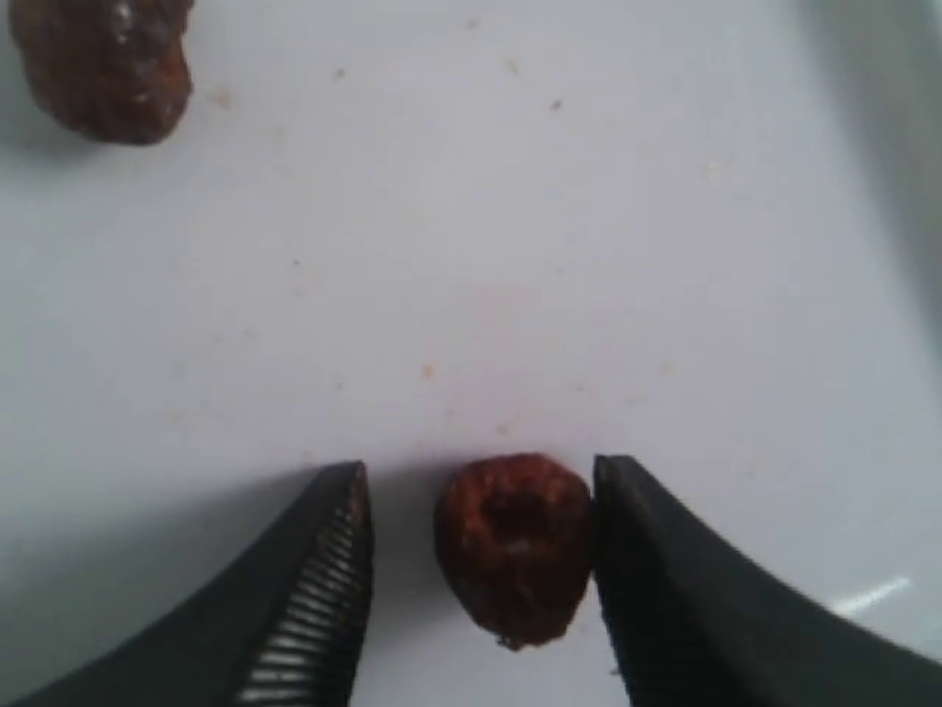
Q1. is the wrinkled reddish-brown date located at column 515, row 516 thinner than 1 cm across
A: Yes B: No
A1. B

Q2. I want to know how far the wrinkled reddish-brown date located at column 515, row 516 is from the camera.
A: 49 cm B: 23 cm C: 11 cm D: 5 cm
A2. C

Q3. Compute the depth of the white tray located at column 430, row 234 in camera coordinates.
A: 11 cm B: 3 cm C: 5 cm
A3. A

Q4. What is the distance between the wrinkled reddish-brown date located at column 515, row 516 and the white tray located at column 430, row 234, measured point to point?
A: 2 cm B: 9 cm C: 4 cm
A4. C

